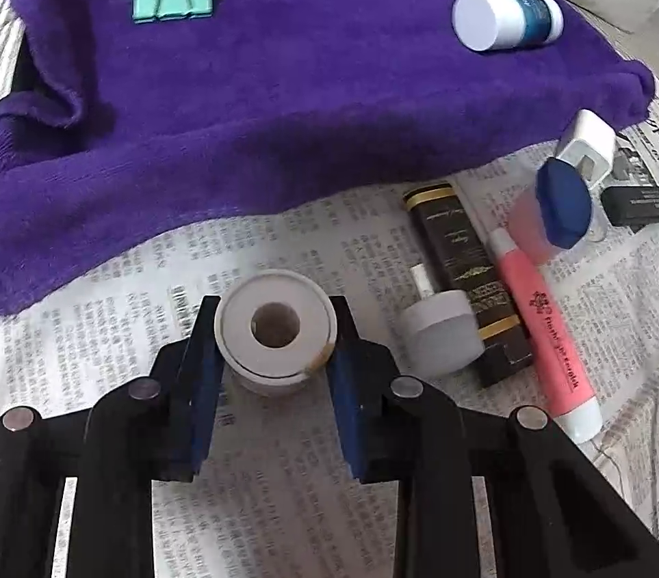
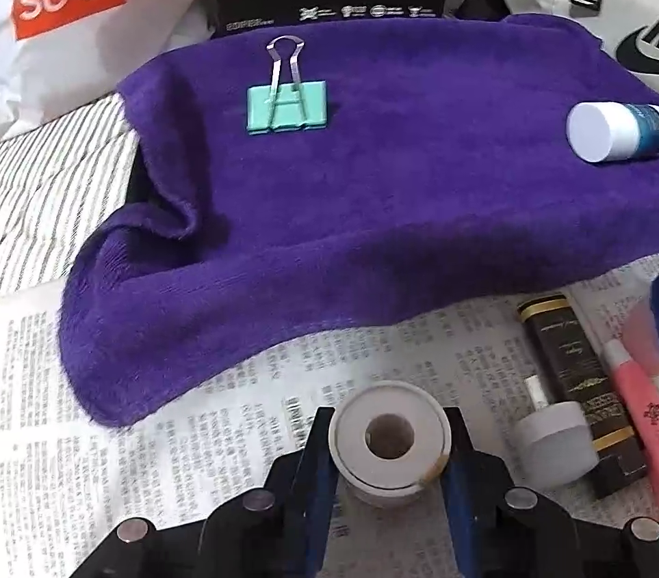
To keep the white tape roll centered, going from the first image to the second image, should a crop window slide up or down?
Down.
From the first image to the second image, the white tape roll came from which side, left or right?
Left.
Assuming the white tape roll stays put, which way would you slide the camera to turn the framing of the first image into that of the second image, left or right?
Left.
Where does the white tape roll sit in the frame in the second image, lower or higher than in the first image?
Lower.
